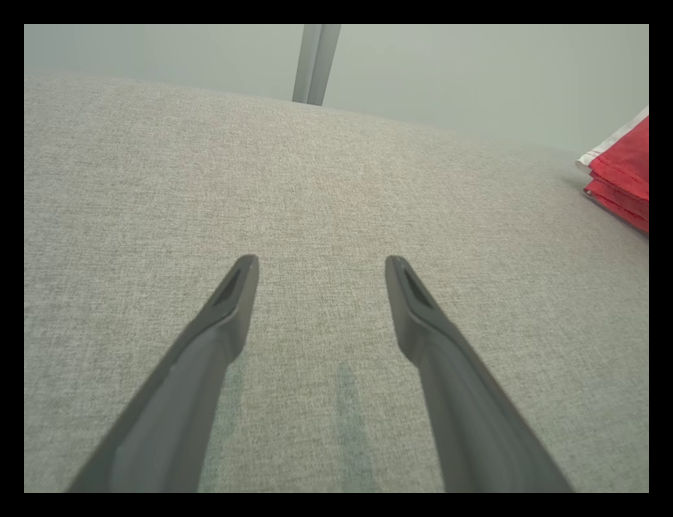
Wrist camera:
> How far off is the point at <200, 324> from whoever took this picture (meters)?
about 0.074 meters
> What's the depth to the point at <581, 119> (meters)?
about 0.843 meters
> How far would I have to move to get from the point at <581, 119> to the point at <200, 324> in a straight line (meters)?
about 1.098 meters
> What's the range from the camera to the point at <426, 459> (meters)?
about 0.131 meters
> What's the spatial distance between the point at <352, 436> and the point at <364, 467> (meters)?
about 0.012 meters
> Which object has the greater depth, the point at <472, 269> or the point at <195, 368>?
the point at <472, 269>
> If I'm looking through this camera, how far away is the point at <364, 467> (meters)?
about 0.122 meters
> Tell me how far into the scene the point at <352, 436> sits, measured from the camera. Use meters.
about 0.127 meters
